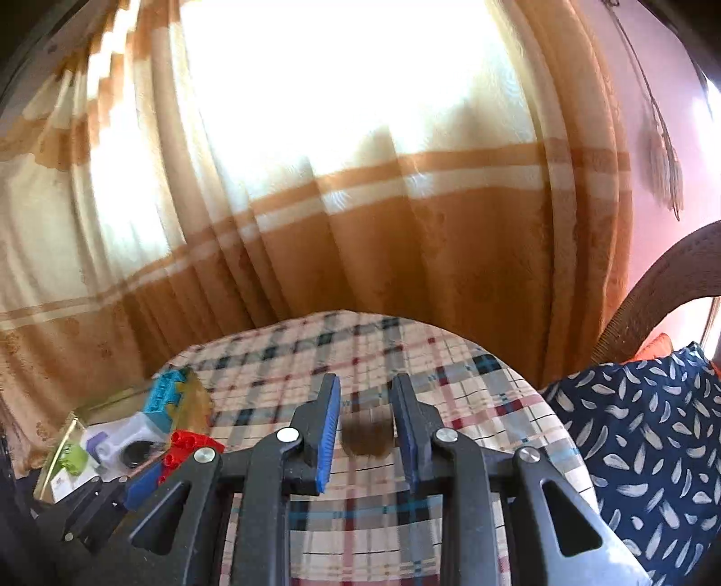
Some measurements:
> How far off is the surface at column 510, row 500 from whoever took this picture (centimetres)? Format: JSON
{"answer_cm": 6.1}
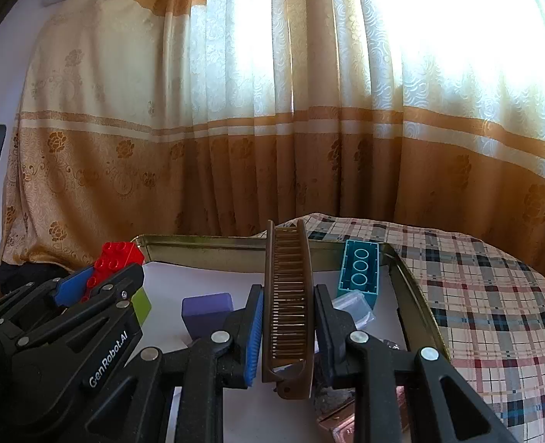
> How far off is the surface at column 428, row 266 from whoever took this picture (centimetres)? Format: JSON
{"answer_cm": 24.4}
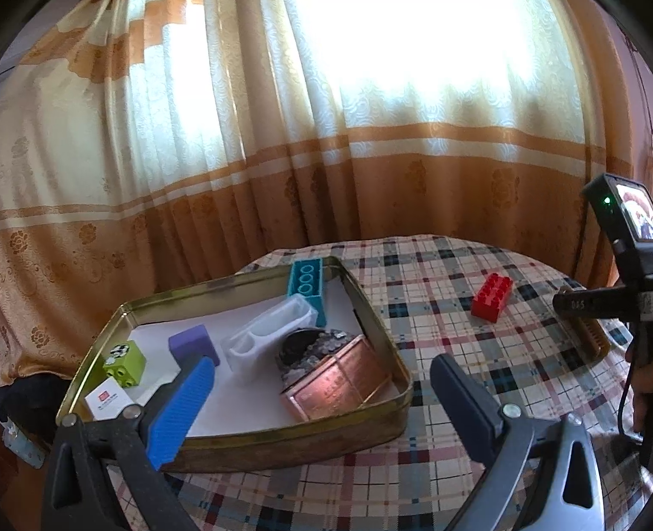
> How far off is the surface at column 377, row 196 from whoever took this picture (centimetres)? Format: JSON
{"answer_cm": 54.5}
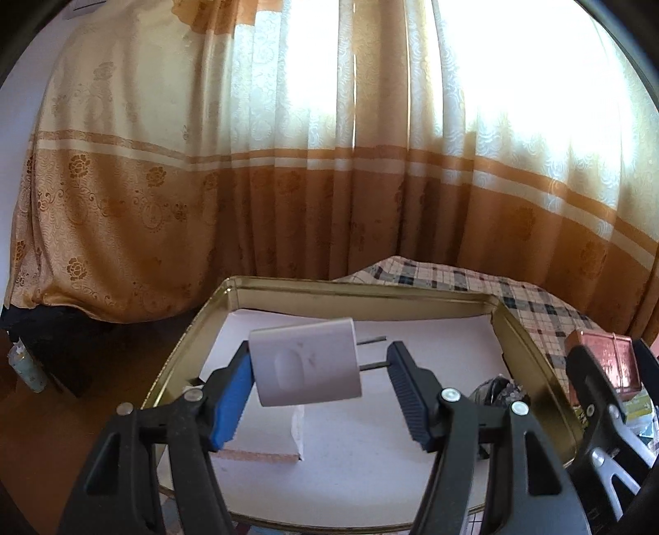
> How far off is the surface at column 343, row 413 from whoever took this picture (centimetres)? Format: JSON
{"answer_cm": 16.3}
